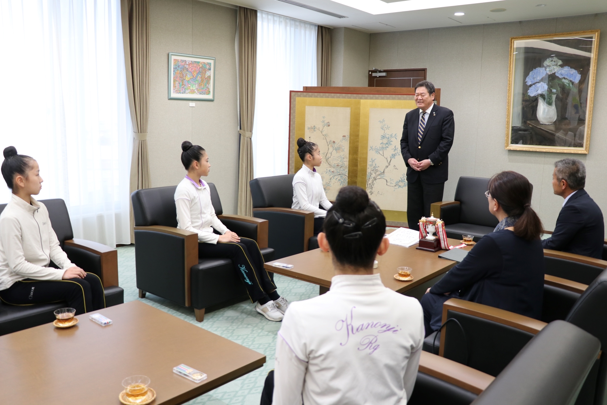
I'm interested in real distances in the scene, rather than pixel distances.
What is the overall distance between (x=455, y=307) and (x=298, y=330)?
121 centimetres

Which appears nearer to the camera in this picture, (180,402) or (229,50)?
(180,402)

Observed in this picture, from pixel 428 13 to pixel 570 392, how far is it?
5899mm

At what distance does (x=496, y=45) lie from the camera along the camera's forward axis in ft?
21.6

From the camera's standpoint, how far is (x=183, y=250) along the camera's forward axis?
3.27 meters

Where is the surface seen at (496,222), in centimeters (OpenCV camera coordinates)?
(194, 20, 475)

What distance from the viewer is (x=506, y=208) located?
2.20 metres

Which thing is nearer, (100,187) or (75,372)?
(75,372)

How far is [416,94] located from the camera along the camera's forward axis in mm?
4801

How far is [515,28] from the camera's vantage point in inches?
253

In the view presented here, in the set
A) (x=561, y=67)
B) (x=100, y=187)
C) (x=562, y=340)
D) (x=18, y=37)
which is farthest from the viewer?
(x=561, y=67)

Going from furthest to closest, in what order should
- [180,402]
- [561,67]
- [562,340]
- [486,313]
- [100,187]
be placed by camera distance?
[561,67]
[100,187]
[486,313]
[180,402]
[562,340]

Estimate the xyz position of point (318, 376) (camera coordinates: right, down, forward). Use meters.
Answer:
(0.04, 0.41, 1.13)

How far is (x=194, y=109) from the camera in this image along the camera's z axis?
5781 mm

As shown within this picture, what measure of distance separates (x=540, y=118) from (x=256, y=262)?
4.70 meters

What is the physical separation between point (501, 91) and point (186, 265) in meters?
5.27

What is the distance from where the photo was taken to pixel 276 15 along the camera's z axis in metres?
6.48

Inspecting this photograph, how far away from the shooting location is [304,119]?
20.2 feet

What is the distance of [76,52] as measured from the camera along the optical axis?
465 centimetres

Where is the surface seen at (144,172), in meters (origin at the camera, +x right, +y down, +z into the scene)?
(-1.76, -0.33, 5.25)

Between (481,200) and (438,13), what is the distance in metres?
2.72

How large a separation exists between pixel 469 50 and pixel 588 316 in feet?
19.3

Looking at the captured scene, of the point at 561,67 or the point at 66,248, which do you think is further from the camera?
the point at 561,67
